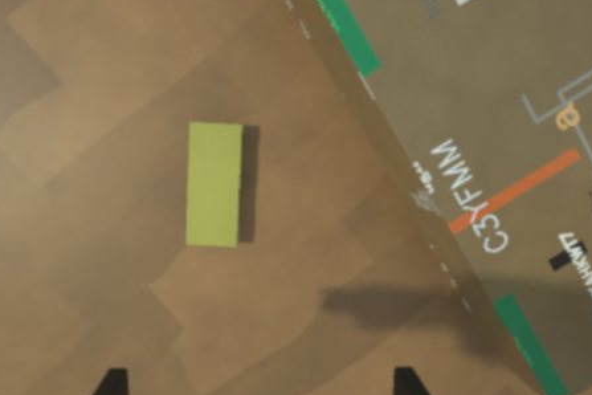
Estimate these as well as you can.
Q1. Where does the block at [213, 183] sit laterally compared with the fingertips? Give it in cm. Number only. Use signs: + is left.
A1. 2.3

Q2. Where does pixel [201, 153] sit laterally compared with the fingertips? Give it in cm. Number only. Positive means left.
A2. 2.9

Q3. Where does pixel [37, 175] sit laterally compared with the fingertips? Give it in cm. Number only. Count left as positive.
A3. 11.8

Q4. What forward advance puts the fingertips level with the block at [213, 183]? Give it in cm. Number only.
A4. 10.1

